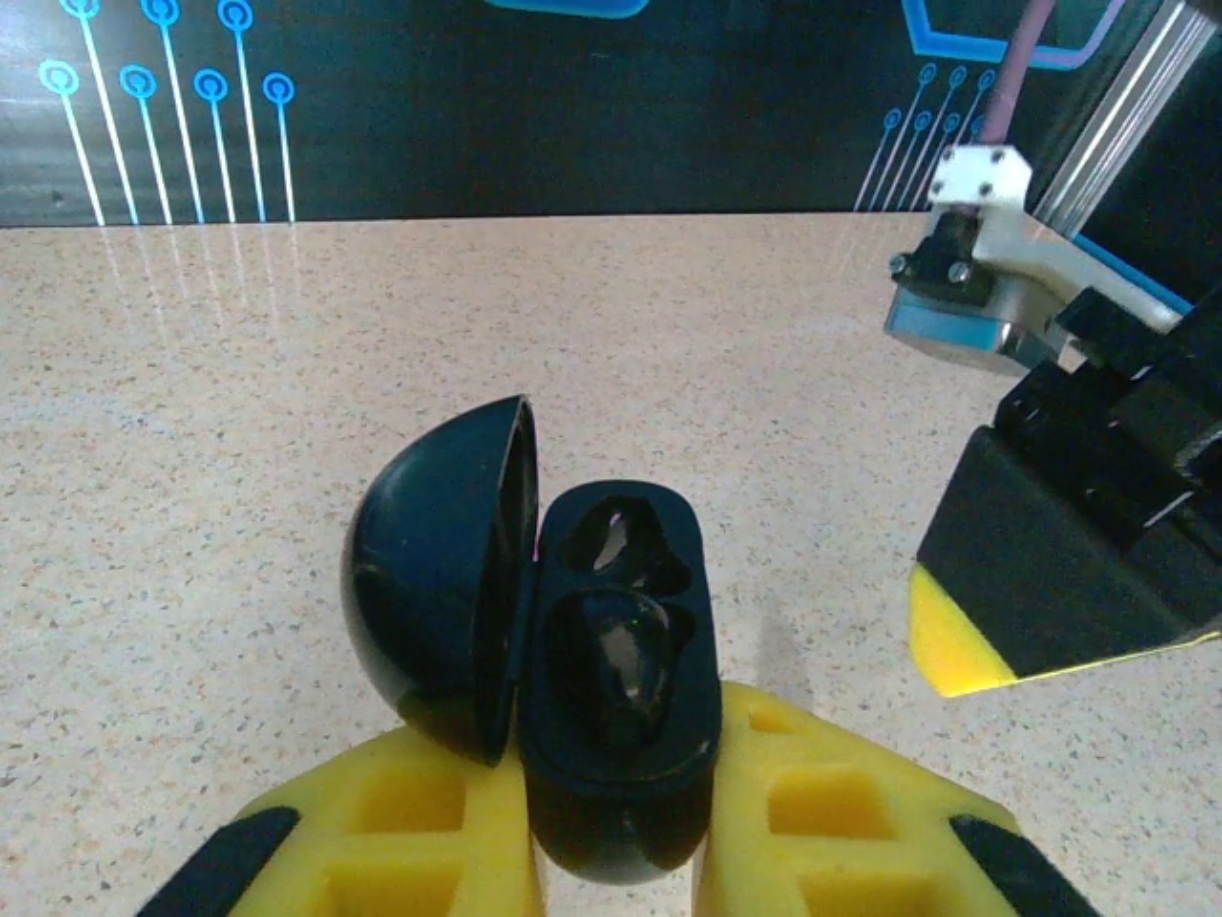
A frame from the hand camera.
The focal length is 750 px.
Question: I'd like the real length of the lid located at (x=440, y=553), please. Reply in plain English.
Answer: A ruler laid along the lid located at (x=440, y=553) would read about 33 millimeters.

Question: Quick one: is the black charging case located at (x=579, y=629) under 20 millimeters wide? True or false?
Answer: false

Question: For this image, determine the depth of the lid located at (x=440, y=553). Reply in plain English.
Answer: By my estimate, the lid located at (x=440, y=553) is 70 millimeters from the camera.

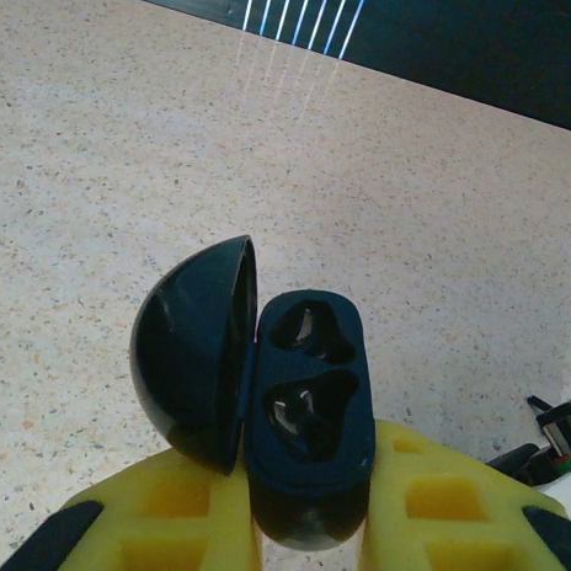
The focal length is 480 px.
Question: Quick one: is the glossy black oval charging case located at (x=292, y=383) under 20 millimeters wide? True or false?
Answer: false

Question: For this image, determine the depth of the glossy black oval charging case located at (x=292, y=383). Reply in plain English.
Answer: By my estimate, the glossy black oval charging case located at (x=292, y=383) is 80 millimeters from the camera.

